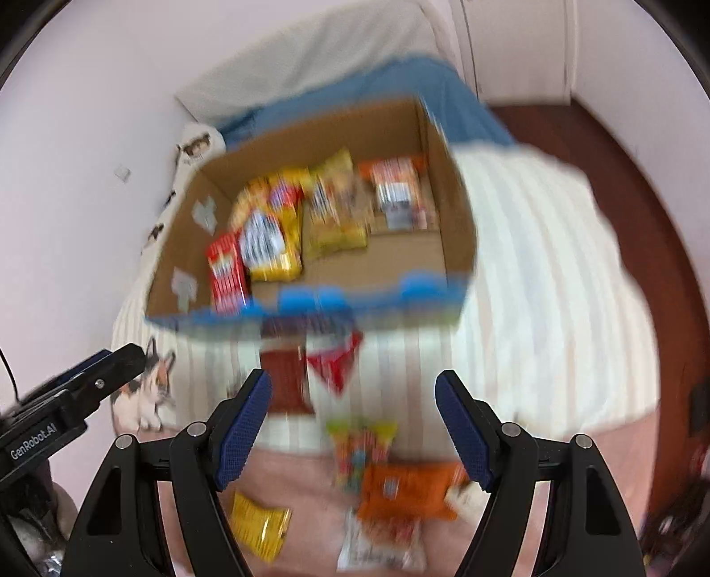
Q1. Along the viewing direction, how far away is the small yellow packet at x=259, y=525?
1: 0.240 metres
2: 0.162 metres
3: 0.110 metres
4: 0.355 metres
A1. 1: 0.240 metres

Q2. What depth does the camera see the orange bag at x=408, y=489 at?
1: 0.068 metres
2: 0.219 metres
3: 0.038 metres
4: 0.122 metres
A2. 2: 0.219 metres

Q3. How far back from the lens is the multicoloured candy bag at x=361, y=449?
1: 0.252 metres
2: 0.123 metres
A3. 1: 0.252 metres

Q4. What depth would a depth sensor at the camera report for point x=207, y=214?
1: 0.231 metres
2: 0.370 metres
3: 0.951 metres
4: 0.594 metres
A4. 2: 0.370 metres

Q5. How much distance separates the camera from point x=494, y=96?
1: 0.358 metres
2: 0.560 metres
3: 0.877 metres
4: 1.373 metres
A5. 4: 1.373 metres

